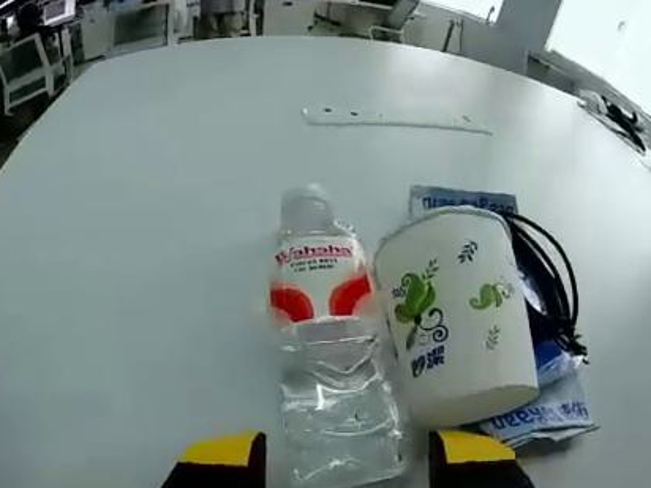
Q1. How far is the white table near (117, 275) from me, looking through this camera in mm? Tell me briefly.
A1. Roughly 200 mm from the viewpoint.

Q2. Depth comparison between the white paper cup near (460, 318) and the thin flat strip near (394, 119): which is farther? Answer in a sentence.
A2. It's the thin flat strip.

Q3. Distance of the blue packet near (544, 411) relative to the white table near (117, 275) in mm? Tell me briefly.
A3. Close to 286 mm.

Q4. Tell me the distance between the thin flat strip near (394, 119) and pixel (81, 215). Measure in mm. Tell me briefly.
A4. Just about 378 mm.

